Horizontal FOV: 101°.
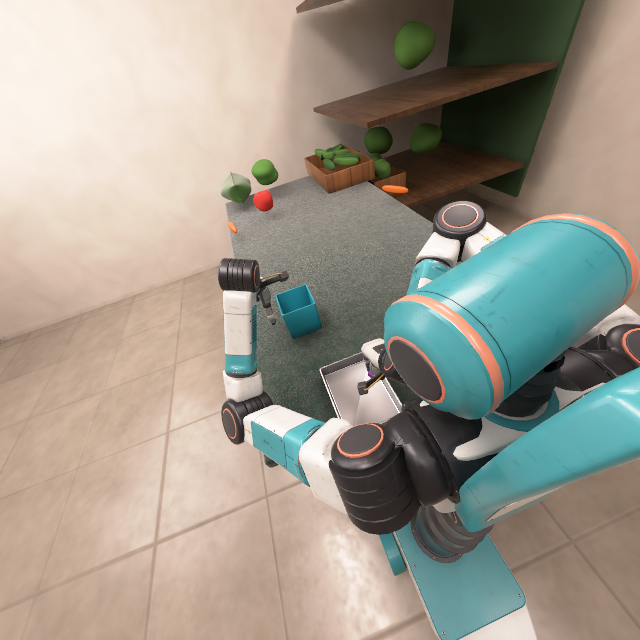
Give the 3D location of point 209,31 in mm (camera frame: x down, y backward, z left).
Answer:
(-2146, -1937, 822)

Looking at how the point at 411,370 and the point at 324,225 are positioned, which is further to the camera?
the point at 324,225

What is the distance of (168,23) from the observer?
1.856 m

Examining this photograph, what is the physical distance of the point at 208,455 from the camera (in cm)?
158.7

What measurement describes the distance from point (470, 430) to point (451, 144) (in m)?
3.350

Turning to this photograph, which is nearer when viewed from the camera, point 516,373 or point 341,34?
point 516,373

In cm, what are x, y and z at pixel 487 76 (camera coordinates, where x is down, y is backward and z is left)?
(-168.3, -180.0, -115.7)

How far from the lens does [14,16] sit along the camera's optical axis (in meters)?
1.653

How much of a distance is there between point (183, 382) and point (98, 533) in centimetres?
91.6

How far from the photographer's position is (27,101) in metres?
1.890

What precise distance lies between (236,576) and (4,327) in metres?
3.665

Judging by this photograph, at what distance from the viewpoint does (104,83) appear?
1.946 metres

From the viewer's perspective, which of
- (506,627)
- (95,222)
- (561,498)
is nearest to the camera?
(506,627)

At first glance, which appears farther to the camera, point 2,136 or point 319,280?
point 2,136

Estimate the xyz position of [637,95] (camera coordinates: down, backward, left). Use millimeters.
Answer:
(-1399, -1623, -1978)

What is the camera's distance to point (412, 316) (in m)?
0.233

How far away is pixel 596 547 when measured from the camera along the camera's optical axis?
102.8cm

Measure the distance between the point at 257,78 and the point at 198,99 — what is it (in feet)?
1.712

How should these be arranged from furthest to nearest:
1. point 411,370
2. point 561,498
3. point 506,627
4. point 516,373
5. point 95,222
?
point 95,222 → point 561,498 → point 506,627 → point 411,370 → point 516,373

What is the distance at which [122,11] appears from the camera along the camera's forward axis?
176.4 cm

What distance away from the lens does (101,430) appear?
1865mm

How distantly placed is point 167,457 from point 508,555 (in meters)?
1.816

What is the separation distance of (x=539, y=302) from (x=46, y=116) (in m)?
3.225
